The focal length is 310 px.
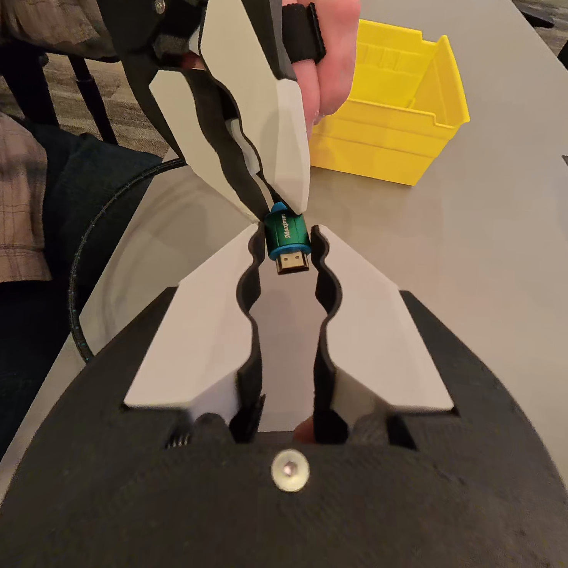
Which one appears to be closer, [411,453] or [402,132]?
[411,453]

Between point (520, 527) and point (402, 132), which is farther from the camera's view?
point (402, 132)

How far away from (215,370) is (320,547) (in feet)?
0.122

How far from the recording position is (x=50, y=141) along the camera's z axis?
363mm

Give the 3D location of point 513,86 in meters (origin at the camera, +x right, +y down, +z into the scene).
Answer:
(0.454, -0.391, 0.570)

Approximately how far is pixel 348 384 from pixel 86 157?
42.4 centimetres

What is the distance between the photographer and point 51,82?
1518 mm

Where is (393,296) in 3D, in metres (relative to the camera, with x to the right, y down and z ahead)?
(0.033, 0.003, 0.092)

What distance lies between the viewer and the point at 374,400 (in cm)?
6.7

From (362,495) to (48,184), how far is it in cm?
42.0

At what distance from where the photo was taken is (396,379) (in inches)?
2.75

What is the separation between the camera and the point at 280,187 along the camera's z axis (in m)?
0.136

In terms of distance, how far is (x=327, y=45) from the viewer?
0.136 metres

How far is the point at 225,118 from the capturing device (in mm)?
158

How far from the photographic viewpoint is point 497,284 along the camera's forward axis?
329mm

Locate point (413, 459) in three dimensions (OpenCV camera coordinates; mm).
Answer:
(22, 29, 53)

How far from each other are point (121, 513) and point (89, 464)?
0.014 metres

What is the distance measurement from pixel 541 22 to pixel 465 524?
64.36 inches

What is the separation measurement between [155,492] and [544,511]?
0.061 m

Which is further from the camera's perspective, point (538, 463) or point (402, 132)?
point (402, 132)

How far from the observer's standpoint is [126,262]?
0.983 feet
